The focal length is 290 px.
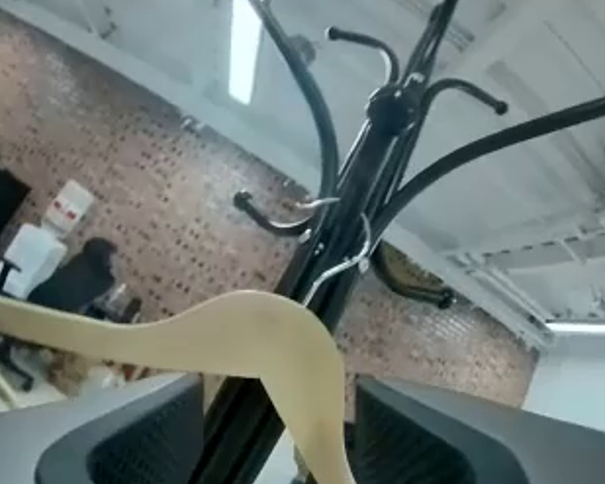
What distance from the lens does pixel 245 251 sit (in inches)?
112.85

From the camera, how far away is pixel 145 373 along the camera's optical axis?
2158 mm

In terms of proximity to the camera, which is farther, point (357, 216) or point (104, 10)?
point (104, 10)

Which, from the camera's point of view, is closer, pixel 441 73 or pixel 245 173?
pixel 441 73

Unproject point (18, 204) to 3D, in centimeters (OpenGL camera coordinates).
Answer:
(-278.5, 34.4, -215.4)

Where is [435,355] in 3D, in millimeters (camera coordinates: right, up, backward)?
(1593, -1351, -3298)

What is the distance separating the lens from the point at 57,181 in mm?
2445

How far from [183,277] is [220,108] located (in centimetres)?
196.5

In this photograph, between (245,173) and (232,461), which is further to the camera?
(245,173)

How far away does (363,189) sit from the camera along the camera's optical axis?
0.880 ft

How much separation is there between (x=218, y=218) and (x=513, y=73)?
107.31 inches

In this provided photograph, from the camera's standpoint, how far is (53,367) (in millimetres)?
1828

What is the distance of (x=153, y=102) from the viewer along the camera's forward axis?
2938 mm

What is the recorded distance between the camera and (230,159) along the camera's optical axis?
302.9 centimetres

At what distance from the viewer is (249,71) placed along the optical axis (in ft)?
6.381

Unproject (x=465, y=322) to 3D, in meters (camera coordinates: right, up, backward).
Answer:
(2.079, -1.028, -3.519)

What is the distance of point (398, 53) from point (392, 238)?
1999 millimetres

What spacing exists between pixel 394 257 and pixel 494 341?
6.472 ft

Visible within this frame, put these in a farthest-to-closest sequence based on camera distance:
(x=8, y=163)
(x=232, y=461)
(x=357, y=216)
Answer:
(x=8, y=163), (x=357, y=216), (x=232, y=461)

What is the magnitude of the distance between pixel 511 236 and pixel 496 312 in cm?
140.4

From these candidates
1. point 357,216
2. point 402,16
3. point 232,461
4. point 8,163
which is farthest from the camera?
point 8,163

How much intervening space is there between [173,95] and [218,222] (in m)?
1.678

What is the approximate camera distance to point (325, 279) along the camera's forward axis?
0.812 feet
